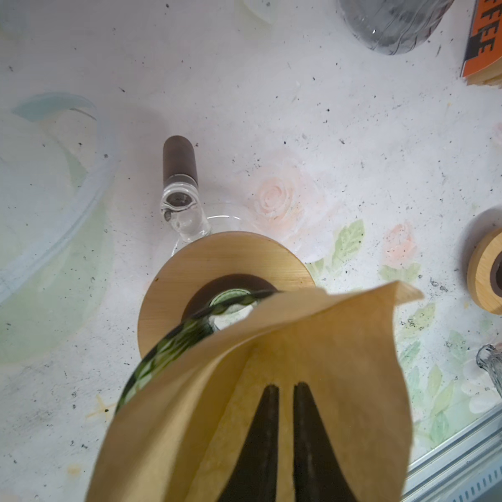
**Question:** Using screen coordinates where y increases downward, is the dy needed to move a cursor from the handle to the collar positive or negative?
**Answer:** positive

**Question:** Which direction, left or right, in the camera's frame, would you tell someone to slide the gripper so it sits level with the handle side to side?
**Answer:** left

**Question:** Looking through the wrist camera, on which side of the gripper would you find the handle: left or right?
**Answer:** left

